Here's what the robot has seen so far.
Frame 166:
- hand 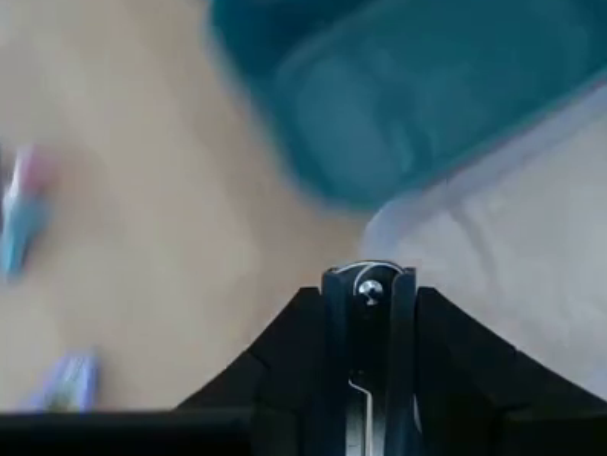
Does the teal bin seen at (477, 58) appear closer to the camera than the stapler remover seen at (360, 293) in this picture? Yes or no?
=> No
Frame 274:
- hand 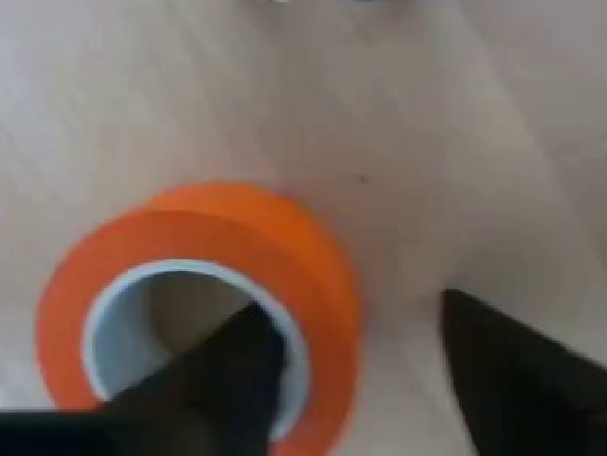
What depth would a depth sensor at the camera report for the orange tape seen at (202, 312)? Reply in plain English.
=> Approximately 11.0 centimeters.
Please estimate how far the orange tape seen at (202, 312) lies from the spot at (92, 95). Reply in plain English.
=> Around 5.1 centimeters.
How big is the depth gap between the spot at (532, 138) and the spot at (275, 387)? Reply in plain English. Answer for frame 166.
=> That's about 22.2 centimeters.
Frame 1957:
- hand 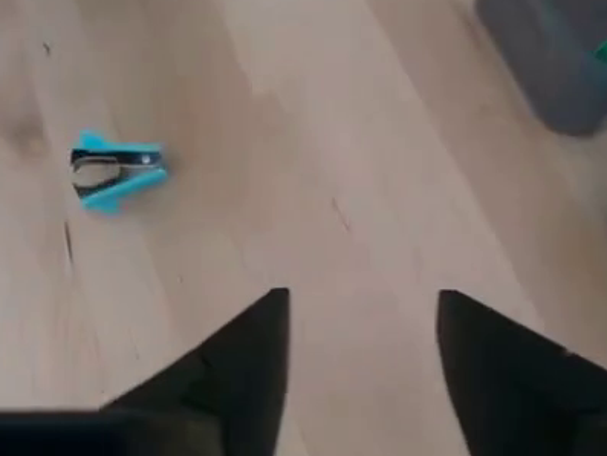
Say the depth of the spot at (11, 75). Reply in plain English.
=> It's about 36.3 centimeters away.
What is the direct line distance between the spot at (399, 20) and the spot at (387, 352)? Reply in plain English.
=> About 20.9 centimeters, straight-line.
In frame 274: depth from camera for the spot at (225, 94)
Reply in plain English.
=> Approximately 10.0 centimeters.
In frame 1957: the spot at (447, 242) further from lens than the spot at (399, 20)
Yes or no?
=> No
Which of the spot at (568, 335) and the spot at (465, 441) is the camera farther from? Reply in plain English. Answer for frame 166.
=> Looks like the spot at (568, 335).
